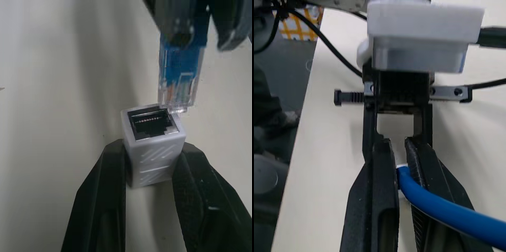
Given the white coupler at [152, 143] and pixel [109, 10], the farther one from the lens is pixel [109, 10].
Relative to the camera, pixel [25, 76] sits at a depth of 0.127m.
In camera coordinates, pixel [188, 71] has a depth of 0.062m.
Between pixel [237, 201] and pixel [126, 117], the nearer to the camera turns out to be pixel [237, 201].
